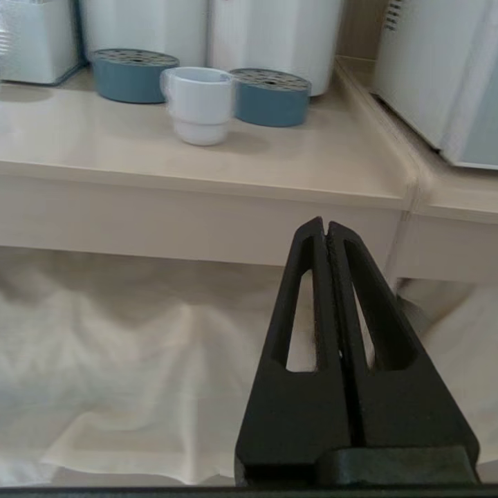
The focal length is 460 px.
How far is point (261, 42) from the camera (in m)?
0.67
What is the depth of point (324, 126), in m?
0.65
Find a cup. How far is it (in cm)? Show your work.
Position in the image: (198, 87)
Opposite edges: (167, 106), (233, 106)
Size in the image = 233 - 167 = 66 px
True size ≈ 7.3 cm
Depth = focal length · true size / size in the image = 460 · 7.3 / 66 = 50.9 cm
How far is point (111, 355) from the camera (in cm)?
70.7
